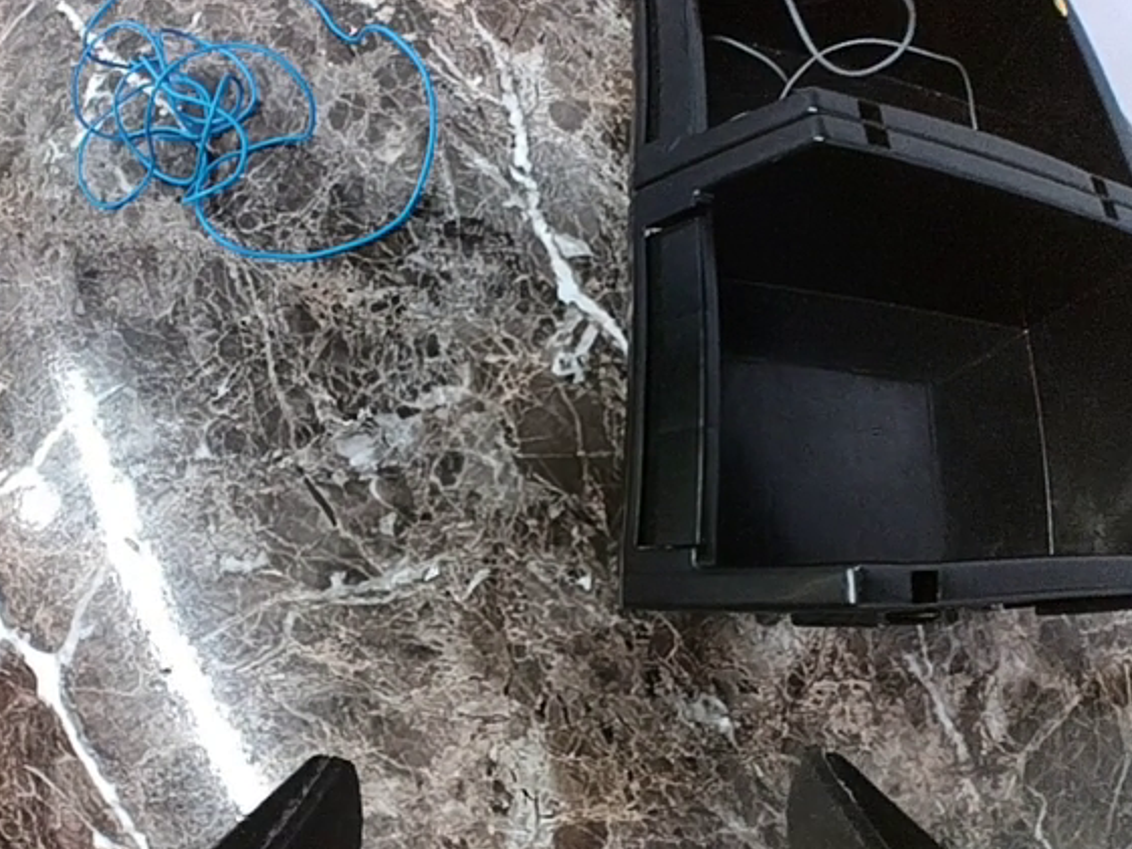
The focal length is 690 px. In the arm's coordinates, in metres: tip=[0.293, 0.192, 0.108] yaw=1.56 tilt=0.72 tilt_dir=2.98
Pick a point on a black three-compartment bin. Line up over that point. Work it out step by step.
Black three-compartment bin: at (921, 402)
Spot straight below the gripper: (532, 715)
Gap right in the image ≈ 0.135 m
Gap up in the image ≈ 0.096 m
Image right, in the arm's axes = (cos(yaw), sin(yaw)) = (cos(1.56), sin(1.56)) = (0.011, 1.000)
Image up, in the arm's axes = (-sin(yaw), cos(yaw)) = (-1.000, 0.011)
Move = gap right × image right + gap up × image up = 0.135 × (0.011, 1.000) + 0.096 × (-1.000, 0.011) = (-0.095, 0.136) m
Target = tip + move = (0.293, 0.192) + (-0.095, 0.136) = (0.198, 0.328) m
Length of the move = √((-0.095)² + 0.136²) = 0.166 m
Lined up already (within 0.02 m)? 0.166 ≥ 0.02, so no
